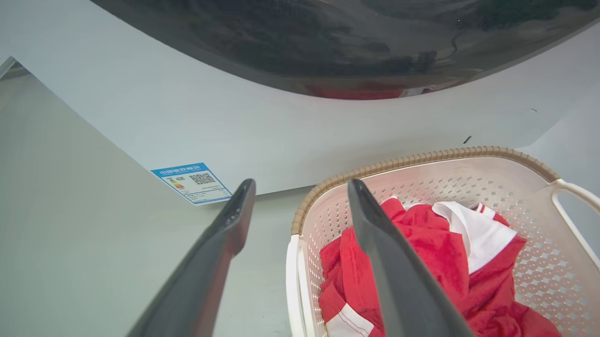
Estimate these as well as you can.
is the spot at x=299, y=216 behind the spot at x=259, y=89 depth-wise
yes

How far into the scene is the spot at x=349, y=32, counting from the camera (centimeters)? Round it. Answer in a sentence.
The camera sees the spot at x=349, y=32 at a depth of 16 centimeters.

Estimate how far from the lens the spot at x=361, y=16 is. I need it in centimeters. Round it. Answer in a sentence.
Looking through the camera, the spot at x=361, y=16 is about 15 centimeters away.

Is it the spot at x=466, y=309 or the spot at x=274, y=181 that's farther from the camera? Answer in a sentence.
Of the spot at x=466, y=309 and the spot at x=274, y=181, the one farther from the camera is the spot at x=274, y=181.

